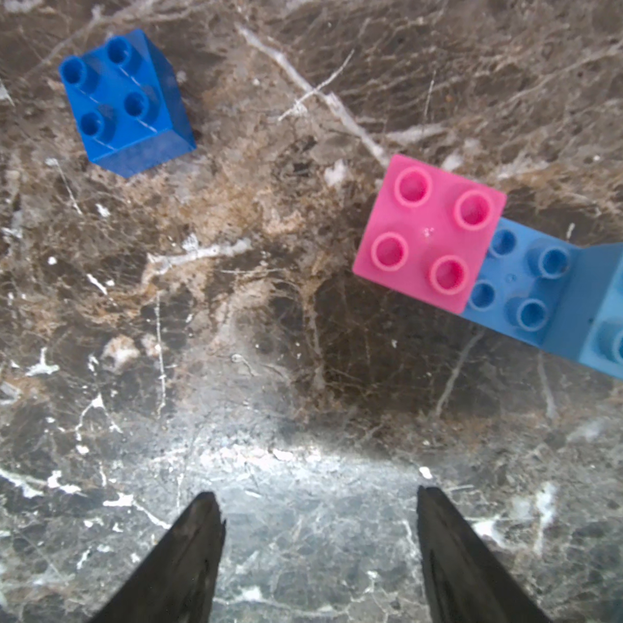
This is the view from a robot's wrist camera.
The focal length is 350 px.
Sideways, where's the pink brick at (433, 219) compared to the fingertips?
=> 0.029 meters to the right
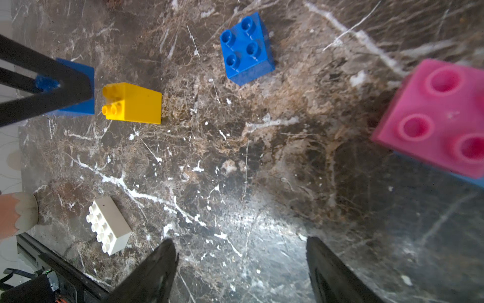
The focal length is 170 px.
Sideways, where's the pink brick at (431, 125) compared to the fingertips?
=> 0.067 meters to the right
